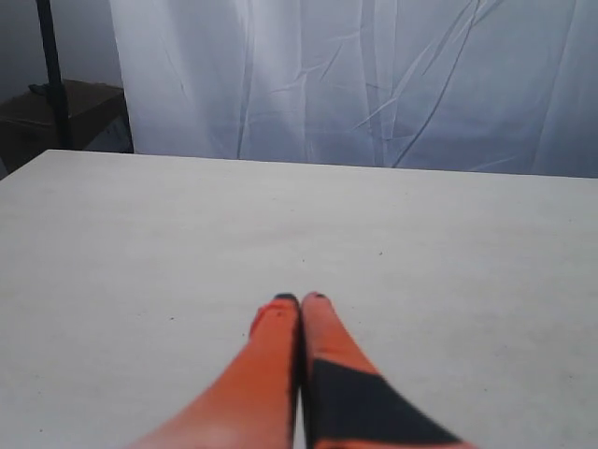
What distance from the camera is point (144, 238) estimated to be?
49.5 cm

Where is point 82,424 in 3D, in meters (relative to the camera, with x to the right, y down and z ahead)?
(-0.139, 0.143, 0.302)

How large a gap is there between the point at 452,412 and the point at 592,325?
17.2 centimetres

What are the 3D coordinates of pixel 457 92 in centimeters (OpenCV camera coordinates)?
(25.4, -17.7, 73.4)

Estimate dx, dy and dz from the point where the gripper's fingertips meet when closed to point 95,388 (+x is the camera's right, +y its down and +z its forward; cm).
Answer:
(-14.3, 9.8, 20.6)

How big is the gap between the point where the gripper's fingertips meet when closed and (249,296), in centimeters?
30.5

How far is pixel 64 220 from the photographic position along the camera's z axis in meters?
0.525

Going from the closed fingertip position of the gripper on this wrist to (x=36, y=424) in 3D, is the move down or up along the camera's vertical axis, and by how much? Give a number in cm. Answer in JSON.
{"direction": "down", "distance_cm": 11.1}

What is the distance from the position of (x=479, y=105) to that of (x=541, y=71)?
97 mm

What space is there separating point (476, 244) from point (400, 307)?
15.0 centimetres

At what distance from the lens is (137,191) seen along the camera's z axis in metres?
0.593

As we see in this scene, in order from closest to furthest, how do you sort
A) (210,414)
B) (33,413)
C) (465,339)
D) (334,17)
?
1. (210,414)
2. (33,413)
3. (465,339)
4. (334,17)

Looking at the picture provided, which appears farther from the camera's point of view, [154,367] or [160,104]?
[160,104]

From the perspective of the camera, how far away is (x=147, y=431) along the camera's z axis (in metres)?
0.299

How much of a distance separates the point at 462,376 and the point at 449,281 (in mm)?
118

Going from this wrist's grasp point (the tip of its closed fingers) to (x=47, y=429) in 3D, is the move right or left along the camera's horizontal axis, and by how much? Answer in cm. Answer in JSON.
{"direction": "left", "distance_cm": 16.2}

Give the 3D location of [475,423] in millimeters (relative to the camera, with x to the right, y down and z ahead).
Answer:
(119, 147, 311)

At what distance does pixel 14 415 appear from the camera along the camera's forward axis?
0.305 m

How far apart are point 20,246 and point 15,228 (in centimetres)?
4.0

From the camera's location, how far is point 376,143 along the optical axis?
0.787 metres

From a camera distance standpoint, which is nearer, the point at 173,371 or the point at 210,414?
the point at 210,414

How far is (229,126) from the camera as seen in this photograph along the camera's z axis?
774 mm

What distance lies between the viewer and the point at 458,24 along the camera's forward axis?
690mm

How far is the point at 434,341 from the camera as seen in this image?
375mm

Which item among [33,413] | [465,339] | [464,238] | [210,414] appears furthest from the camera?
[464,238]

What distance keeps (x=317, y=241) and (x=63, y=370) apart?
10.40 inches

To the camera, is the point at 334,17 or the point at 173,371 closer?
the point at 173,371
